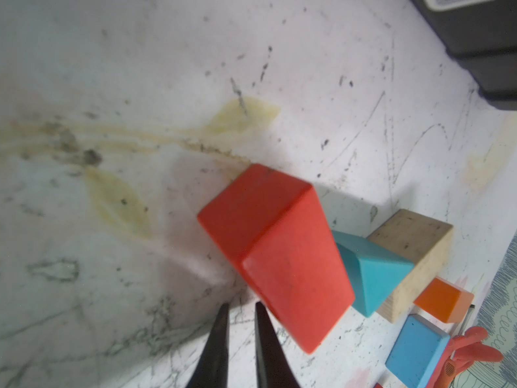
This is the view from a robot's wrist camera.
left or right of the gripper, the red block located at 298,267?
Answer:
right
